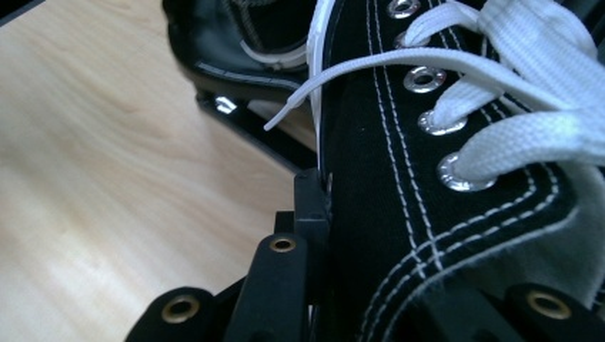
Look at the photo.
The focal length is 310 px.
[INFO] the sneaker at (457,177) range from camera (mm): 67
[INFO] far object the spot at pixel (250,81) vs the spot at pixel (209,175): spot at pixel (209,175)
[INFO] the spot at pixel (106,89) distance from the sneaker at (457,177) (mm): 382
